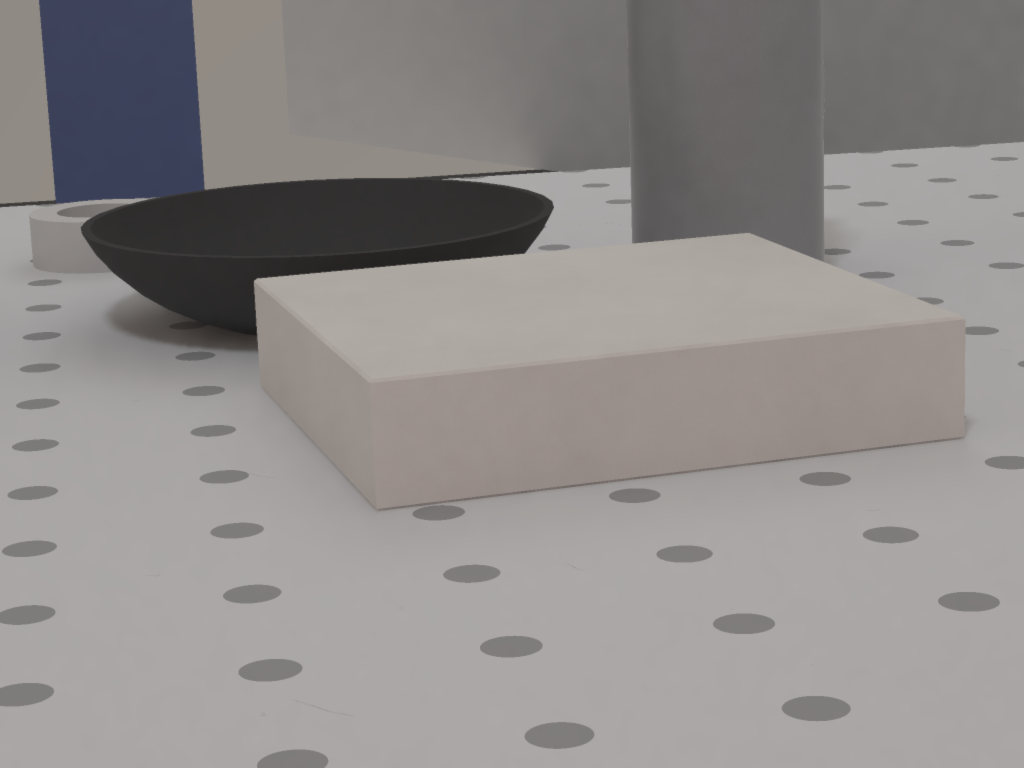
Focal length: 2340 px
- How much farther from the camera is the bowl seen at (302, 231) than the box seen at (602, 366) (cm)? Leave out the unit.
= 26.8
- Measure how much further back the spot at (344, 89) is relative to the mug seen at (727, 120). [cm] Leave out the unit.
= 525.2
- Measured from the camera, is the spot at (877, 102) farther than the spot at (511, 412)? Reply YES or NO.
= YES
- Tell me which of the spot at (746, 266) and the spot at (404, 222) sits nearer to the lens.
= spot at (746, 266)
